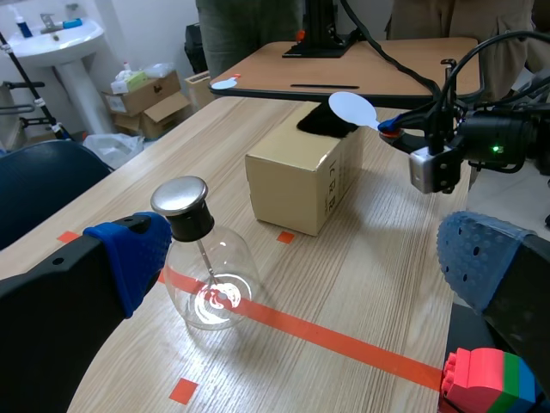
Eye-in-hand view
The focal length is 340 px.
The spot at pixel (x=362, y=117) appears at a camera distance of 17.7 in.
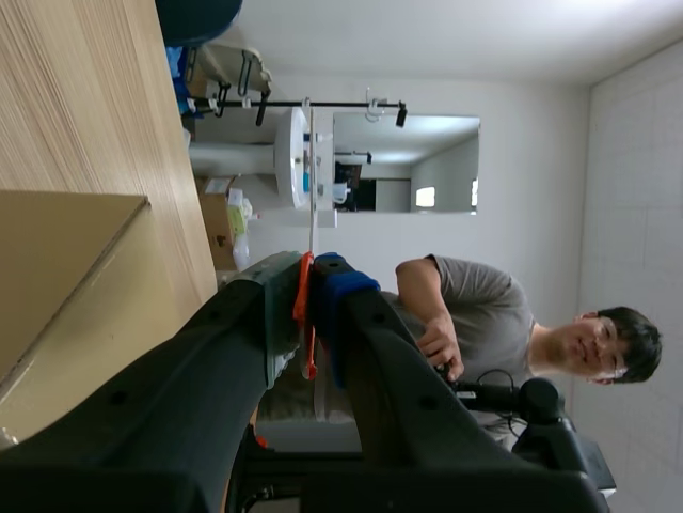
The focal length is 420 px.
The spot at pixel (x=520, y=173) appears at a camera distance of 95.4 in.
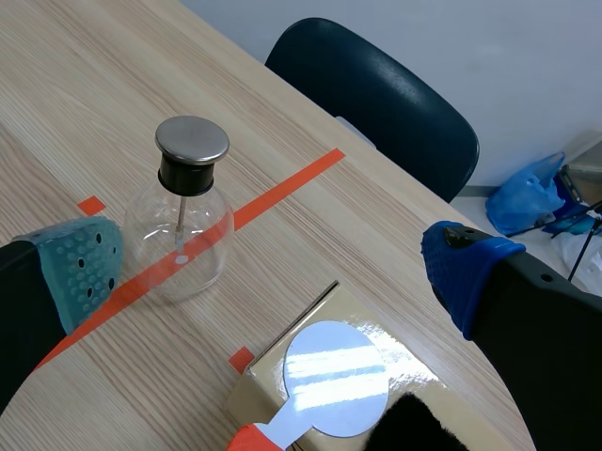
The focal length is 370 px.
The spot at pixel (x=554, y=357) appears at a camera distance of 2.6 in.
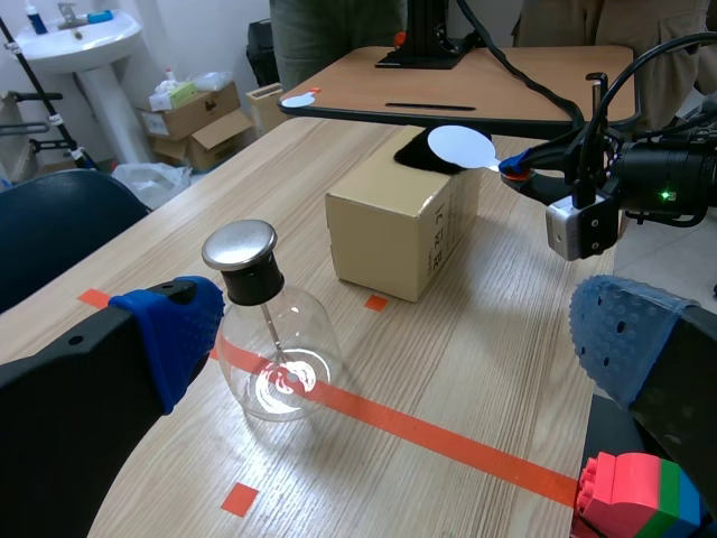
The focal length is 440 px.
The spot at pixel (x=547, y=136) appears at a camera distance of 28.7 in.
